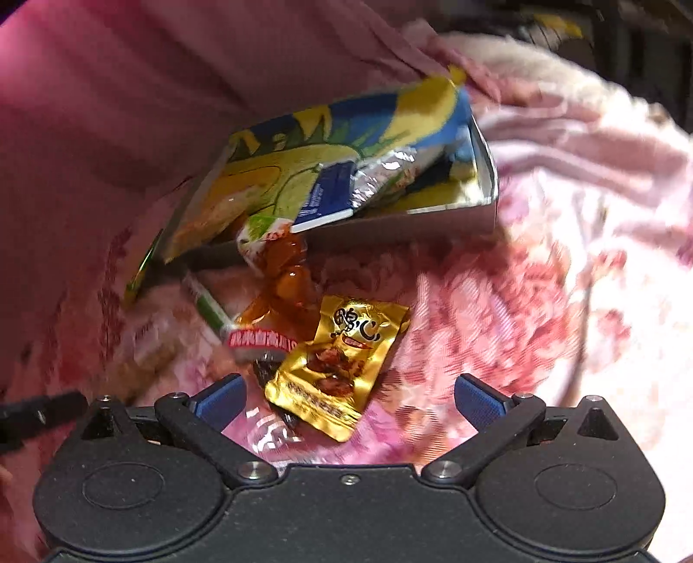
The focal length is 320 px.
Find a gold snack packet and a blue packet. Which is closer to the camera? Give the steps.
Gold snack packet: pixel (325, 378), depth ≈ 20.8 cm
Blue packet: pixel (328, 204), depth ≈ 23.1 cm
Comparison: 20.8 < 23.1
Answer: gold snack packet
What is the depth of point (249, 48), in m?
0.42
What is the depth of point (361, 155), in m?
0.34
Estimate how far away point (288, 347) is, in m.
0.22
